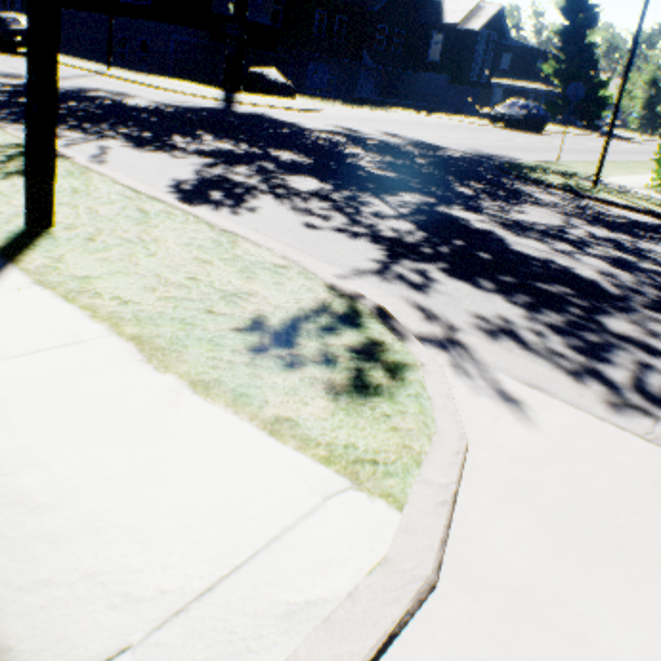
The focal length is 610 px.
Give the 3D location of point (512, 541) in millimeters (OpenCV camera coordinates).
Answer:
(710, 797, 2475)

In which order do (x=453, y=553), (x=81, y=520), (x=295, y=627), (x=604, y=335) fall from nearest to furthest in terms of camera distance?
(x=295, y=627)
(x=81, y=520)
(x=453, y=553)
(x=604, y=335)

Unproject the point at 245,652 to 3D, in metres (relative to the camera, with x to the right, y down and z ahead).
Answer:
(-0.23, 0.88, 1.85)

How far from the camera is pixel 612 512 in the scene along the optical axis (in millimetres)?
2738

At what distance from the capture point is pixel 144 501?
2.32 metres

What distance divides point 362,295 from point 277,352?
49.2 inches

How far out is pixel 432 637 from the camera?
2036 millimetres

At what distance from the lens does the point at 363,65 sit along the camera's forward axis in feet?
138

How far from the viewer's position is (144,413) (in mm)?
2796

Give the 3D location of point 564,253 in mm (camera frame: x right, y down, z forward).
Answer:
(2846, -968, 7278)

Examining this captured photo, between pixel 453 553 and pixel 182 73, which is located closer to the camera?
pixel 453 553

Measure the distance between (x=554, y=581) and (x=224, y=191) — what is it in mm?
6239

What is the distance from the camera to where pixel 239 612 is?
197 cm

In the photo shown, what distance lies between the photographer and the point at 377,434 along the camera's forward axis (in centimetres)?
292

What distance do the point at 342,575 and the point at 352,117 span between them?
72.7 ft

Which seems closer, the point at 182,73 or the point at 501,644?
the point at 501,644

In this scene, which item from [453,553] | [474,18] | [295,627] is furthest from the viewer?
[474,18]

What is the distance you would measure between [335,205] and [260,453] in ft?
18.3

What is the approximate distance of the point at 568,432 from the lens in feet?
10.9

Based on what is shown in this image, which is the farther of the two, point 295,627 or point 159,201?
point 159,201

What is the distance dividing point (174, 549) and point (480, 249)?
5.42 meters

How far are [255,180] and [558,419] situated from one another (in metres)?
6.13

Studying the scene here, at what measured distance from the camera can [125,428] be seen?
8.79 feet
